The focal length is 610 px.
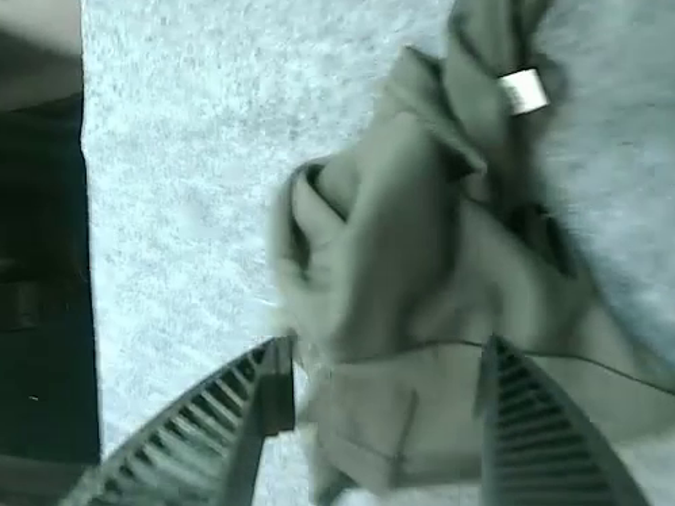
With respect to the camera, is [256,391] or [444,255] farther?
[444,255]

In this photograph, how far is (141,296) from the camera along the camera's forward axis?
36.4 cm

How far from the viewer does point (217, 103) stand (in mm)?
325

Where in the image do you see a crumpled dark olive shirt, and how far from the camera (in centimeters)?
[440, 290], 21.1 centimeters

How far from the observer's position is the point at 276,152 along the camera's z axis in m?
0.305

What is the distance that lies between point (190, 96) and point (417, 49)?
136mm

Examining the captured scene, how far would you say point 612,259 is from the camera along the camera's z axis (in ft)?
0.746

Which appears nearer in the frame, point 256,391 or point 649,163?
point 256,391

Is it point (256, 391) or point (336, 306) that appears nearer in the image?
point (256, 391)

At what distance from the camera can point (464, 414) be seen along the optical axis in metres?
0.213

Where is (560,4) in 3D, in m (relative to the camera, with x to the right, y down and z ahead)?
(0.084, -0.094, 0.233)

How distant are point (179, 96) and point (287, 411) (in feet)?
0.855

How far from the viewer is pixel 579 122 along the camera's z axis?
23.1 centimetres

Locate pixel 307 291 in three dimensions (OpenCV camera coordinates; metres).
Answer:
(-0.011, 0.014, 0.220)

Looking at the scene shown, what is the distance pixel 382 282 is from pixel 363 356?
26mm

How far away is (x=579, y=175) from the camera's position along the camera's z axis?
0.232m

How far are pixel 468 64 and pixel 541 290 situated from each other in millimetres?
86

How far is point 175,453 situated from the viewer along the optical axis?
95mm
